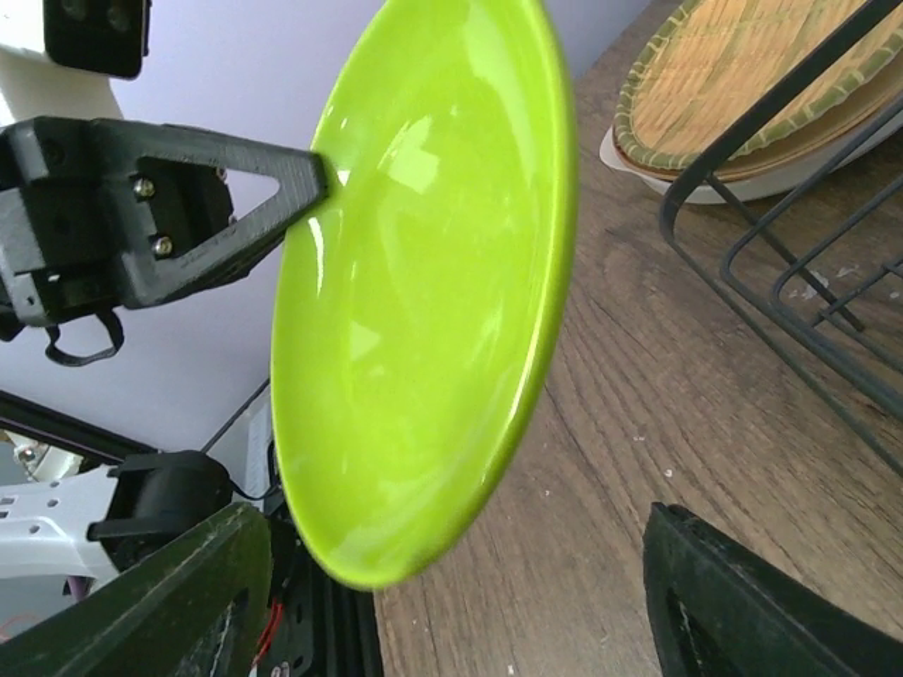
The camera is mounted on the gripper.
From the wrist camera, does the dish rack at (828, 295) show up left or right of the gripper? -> right
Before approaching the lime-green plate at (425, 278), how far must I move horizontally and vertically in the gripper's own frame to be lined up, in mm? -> left 9 millimetres; up 23 millimetres
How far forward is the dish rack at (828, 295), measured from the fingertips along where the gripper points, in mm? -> 146 millimetres
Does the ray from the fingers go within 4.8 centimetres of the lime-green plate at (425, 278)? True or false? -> true
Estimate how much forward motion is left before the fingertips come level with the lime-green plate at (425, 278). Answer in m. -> 0.071 metres
